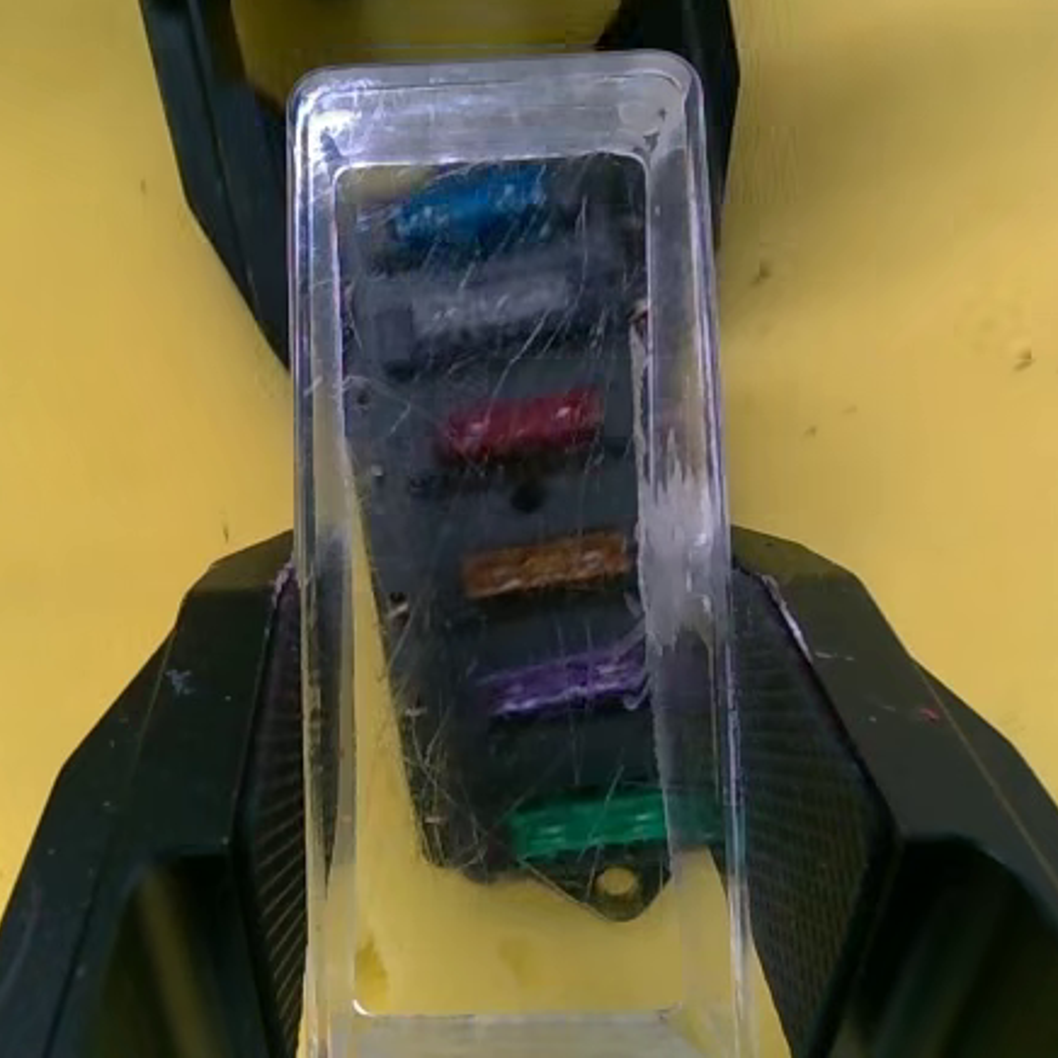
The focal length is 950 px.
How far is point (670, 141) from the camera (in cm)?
9.5
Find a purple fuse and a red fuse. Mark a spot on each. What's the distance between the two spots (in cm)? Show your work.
Purple fuse: pixel (607, 675), depth ≈ 9.6 cm
Red fuse: pixel (515, 428), depth ≈ 9.7 cm
Gap in the image plane ≈ 2.7 cm
Depth gap = 9.7 - 9.6 = 0.1 cm
Total distance = √(gap in the image plane² + depth gap²) = √(2.7² + 0.1²) = 2.7 cm
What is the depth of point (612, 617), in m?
0.096
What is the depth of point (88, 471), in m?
0.150
